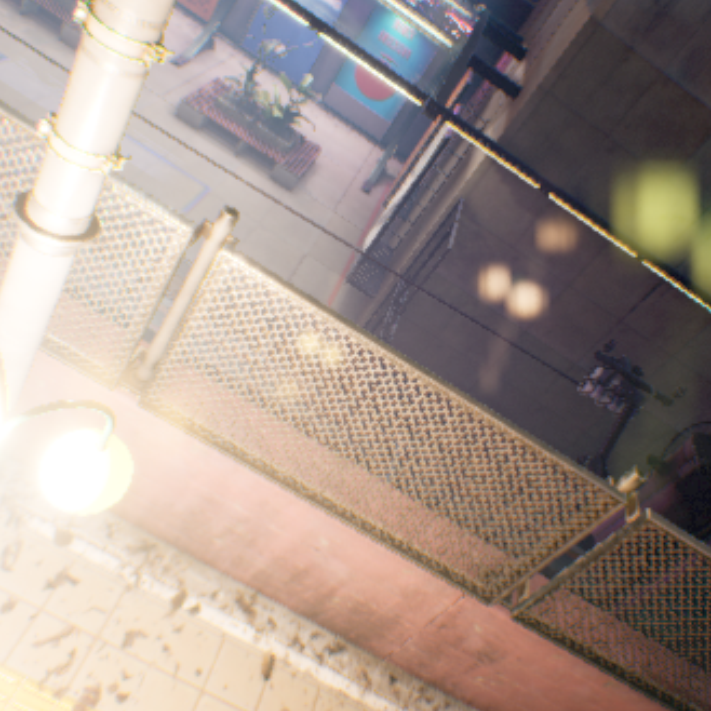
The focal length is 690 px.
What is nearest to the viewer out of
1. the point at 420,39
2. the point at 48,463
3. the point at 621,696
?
the point at 48,463

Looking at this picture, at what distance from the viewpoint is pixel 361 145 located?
84.5 ft

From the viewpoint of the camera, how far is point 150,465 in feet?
13.9

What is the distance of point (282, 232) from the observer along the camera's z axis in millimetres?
19073

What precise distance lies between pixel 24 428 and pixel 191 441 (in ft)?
3.48

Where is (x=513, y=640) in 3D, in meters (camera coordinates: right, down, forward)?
(1.02, 1.79, 4.42)

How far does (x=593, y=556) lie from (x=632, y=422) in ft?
46.3

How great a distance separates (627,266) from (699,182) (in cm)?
223

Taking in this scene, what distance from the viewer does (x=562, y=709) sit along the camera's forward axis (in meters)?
4.73

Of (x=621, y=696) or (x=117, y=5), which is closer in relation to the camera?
(x=117, y=5)

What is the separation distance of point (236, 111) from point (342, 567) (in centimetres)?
1853

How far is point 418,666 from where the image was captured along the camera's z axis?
15.8 feet

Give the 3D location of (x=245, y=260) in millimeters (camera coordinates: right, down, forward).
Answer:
(-492, -446, 3193)

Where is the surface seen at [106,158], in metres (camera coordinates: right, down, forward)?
(-0.82, -0.67, 2.35)

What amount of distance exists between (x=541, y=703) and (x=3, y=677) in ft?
10.8

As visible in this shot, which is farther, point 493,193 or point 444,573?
point 493,193

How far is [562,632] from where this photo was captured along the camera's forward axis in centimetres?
423

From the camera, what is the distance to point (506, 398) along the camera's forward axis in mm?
17168

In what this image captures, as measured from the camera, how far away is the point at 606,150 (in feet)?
43.2

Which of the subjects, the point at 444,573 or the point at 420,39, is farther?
the point at 420,39

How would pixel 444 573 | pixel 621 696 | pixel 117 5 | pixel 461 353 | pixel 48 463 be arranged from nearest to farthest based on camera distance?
1. pixel 117 5
2. pixel 48 463
3. pixel 444 573
4. pixel 621 696
5. pixel 461 353

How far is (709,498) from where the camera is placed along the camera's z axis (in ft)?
21.7

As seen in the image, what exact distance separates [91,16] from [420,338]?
587 inches
